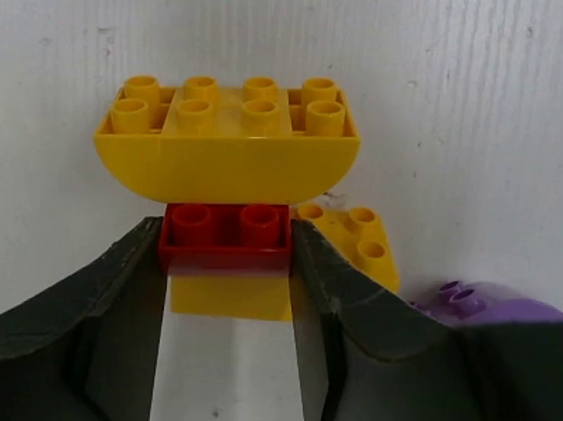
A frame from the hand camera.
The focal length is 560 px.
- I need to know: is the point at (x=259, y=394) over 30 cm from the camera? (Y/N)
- N
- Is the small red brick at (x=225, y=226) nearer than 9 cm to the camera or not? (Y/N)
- N
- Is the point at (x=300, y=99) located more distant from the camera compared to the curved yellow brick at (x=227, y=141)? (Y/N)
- Y
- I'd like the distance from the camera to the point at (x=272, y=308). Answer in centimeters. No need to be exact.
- 16 cm
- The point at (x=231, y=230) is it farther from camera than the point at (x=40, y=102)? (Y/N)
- N
